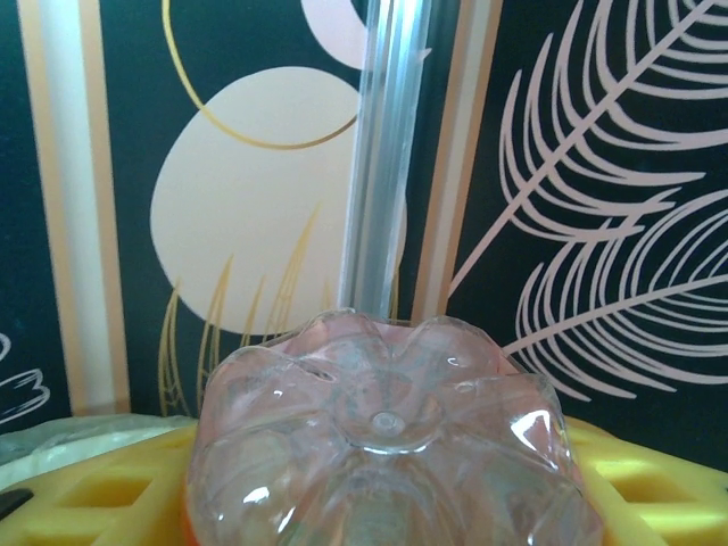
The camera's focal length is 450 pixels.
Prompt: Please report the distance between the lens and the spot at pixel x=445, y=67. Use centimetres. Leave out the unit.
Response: 38.0

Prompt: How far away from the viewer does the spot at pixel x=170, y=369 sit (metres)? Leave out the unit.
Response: 0.405

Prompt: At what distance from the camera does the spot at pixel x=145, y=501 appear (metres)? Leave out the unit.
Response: 0.061

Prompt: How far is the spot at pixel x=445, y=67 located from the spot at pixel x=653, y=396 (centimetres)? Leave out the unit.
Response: 29.5

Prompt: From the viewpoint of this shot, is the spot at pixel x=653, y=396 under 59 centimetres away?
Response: Yes

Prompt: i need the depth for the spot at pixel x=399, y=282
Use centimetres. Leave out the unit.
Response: 46.7

